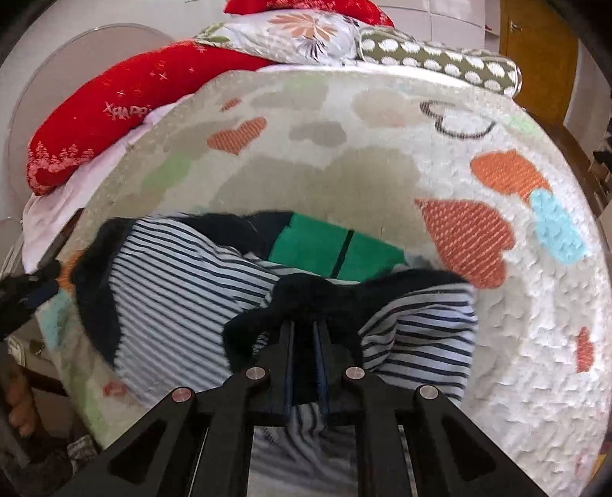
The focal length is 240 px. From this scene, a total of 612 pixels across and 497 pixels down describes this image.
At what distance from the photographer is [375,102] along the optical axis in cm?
30.0

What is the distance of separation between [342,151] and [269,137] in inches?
3.92

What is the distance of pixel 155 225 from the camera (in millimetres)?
184

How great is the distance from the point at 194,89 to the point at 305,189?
59.1cm

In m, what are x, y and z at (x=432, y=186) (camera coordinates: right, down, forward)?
(0.115, -0.058, 0.193)

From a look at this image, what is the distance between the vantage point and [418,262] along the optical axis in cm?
15.5

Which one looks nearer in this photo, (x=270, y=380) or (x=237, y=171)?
(x=270, y=380)

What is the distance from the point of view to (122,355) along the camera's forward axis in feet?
0.436

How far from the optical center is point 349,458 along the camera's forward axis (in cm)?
8.8

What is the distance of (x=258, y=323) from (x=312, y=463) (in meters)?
0.085

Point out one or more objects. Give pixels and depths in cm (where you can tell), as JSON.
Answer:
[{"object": "heart-patterned quilt", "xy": [381, 171], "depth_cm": 21.3}, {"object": "floral pillow", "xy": [299, 34]}, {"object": "pants", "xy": [315, 295]}, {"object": "dotted bolster", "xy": [440, 61]}, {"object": "green panel", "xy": [327, 248], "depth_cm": 15.8}]

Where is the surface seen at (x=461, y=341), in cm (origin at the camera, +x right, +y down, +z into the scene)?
(8.6, 5.0, 10.5)

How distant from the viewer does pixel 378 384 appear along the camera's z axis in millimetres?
68

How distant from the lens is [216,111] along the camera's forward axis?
1.238 ft

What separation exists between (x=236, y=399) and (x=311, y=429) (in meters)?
0.059

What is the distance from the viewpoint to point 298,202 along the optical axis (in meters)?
0.205

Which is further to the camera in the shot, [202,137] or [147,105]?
[147,105]

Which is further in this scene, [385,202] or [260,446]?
[385,202]
